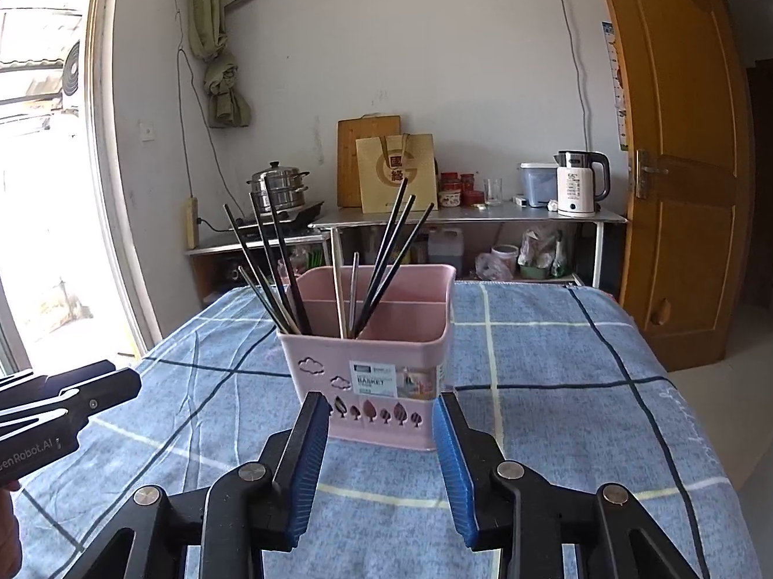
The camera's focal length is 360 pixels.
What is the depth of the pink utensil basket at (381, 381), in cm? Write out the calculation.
Physical size ≈ 14.2 cm
Edges: (279, 339), (447, 359)
Size in pixels = √((447 − 279)² + (359 − 339)²) = 169 px
Distance = focal length × physical size ÷ size in pixels = 360 × 14.2 ÷ 169 = 30.2 cm
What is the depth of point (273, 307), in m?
0.311
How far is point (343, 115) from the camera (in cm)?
155.3
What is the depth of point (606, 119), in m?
1.258
